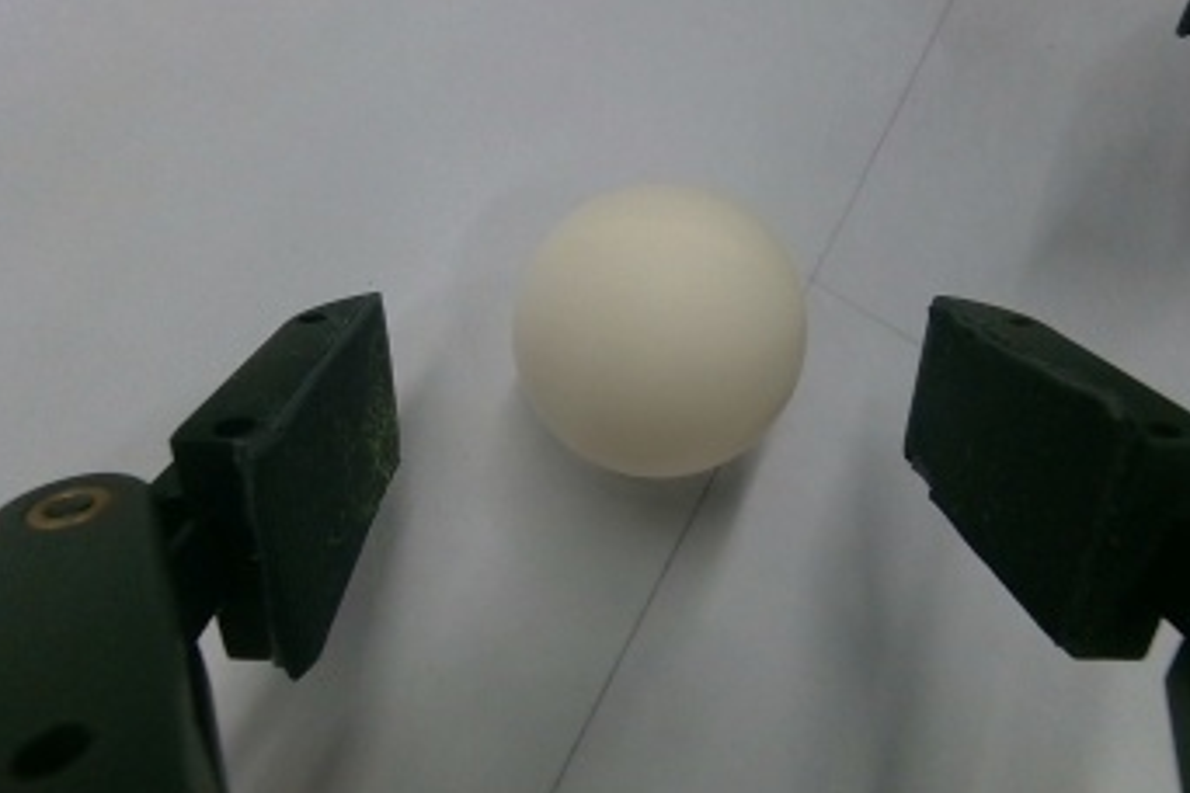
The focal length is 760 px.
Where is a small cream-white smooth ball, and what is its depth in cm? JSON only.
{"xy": [659, 318], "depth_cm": 8.9}
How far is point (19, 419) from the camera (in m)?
0.10
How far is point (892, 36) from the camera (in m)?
0.17
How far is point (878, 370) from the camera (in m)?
0.14
